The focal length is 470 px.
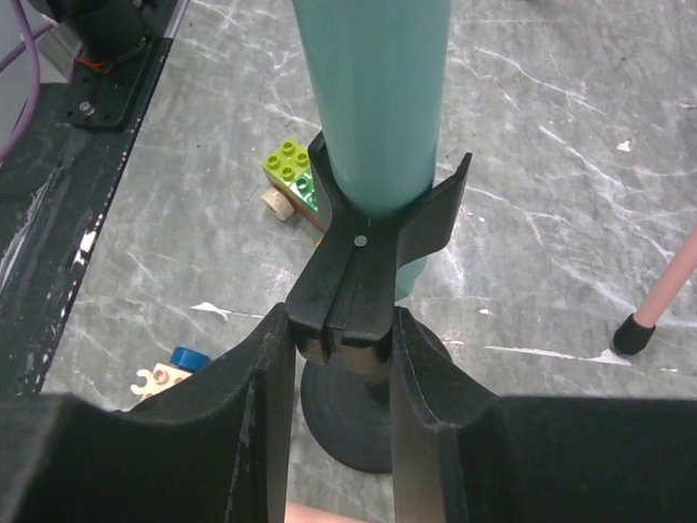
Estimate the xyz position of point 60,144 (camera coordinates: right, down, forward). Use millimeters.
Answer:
(-273, -111, 452)

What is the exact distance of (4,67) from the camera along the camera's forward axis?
1.627 feet

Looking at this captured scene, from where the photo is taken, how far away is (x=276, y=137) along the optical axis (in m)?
0.428

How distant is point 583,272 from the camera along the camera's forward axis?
34.9cm

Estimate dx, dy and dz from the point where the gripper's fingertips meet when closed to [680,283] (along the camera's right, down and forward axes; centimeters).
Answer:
(20.5, -0.4, 13.2)

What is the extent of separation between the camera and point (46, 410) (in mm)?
34

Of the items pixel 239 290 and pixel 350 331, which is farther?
pixel 239 290

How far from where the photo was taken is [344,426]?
0.324 meters

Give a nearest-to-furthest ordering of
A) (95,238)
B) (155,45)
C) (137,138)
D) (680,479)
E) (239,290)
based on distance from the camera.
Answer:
1. (680,479)
2. (239,290)
3. (95,238)
4. (137,138)
5. (155,45)

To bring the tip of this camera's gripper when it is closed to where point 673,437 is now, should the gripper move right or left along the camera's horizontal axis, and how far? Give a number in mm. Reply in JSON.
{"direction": "right", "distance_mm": 23}

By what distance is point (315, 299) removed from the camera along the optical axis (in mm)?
130

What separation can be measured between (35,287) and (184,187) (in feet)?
0.485

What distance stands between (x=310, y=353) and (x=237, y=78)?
39.7 centimetres

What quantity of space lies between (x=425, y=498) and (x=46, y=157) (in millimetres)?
502

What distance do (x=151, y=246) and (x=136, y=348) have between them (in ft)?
0.282

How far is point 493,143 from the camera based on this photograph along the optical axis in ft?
1.306

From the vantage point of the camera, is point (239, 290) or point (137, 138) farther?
point (137, 138)

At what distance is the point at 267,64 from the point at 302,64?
3.5 cm

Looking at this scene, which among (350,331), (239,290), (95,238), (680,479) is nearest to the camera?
(680,479)

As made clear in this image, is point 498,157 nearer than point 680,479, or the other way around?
point 680,479

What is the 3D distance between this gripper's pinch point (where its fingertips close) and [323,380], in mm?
200

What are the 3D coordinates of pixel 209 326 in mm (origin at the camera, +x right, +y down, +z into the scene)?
(-108, 50, 372)

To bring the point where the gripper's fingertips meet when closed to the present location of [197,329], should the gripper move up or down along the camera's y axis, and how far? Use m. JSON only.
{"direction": "down", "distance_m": 0.035}

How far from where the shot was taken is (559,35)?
0.431 meters

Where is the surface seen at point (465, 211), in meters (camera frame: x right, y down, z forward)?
(0.095, -0.040, 0.379)

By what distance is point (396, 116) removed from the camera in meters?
0.119

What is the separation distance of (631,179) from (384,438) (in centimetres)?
28.0
